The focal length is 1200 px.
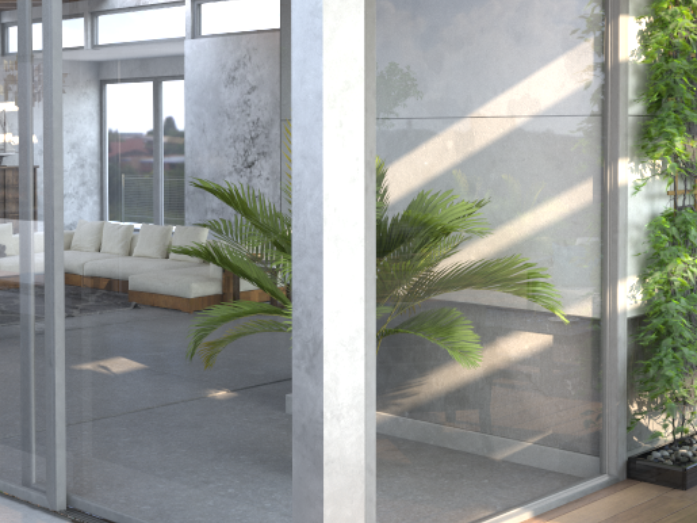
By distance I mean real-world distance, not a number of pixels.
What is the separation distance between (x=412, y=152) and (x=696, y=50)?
1.93 meters

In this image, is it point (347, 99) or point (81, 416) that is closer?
point (347, 99)

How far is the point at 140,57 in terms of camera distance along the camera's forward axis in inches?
188

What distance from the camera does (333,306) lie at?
408cm

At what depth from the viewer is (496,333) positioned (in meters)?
4.88

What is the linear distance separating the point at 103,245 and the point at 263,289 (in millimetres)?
980

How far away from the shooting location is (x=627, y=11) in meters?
5.40

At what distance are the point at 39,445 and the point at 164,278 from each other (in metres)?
1.09

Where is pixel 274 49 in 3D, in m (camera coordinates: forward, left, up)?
(4.25, 0.27, 0.76)

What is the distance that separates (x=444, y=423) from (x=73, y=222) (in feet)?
5.94

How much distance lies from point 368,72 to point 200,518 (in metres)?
1.85

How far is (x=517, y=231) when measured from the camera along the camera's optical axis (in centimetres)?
495

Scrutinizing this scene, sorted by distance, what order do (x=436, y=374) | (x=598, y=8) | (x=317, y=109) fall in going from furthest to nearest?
(x=598, y=8)
(x=436, y=374)
(x=317, y=109)

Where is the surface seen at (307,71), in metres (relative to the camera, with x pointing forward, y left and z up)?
(4.01, 0.14, 0.64)

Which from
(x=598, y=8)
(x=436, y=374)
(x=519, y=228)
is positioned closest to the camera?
(x=436, y=374)

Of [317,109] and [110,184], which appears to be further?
[110,184]

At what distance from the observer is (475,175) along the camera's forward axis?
15.5ft

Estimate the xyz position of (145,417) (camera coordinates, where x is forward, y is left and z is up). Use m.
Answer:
(4.91, 0.82, -0.63)

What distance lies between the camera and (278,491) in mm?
4404

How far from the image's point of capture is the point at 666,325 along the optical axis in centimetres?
562

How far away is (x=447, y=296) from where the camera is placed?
4628mm

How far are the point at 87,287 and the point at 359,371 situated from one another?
4.92 feet

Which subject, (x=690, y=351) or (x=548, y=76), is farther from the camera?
(x=690, y=351)
